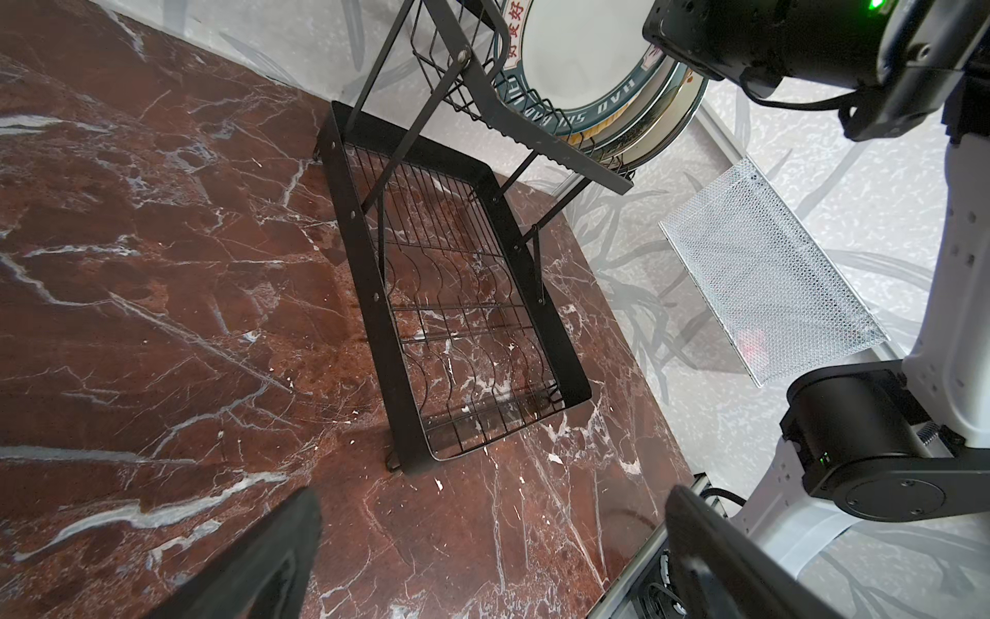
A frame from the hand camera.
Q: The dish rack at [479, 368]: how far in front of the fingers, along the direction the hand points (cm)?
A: 31.9 cm
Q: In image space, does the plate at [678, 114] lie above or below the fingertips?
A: above
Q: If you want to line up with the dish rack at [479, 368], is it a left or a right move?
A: left
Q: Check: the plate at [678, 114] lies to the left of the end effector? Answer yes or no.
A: no
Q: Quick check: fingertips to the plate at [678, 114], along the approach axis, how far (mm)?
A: 341 mm
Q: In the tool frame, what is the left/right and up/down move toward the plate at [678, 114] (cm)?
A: right: 19.3 cm, up: 9.3 cm
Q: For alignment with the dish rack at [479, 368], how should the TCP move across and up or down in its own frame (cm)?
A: left: 1.7 cm, down: 19.0 cm
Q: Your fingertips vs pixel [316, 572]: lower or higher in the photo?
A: higher
